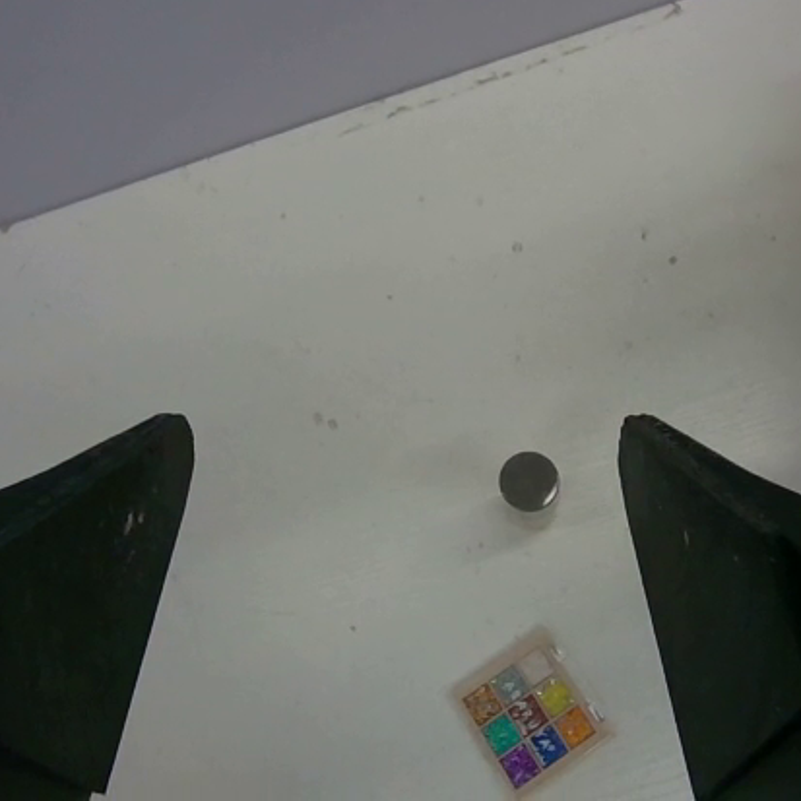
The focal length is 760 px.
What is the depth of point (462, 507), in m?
0.488
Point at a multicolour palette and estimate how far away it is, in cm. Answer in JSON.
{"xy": [528, 714], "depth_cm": 44.4}
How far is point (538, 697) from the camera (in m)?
0.446
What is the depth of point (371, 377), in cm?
52.4
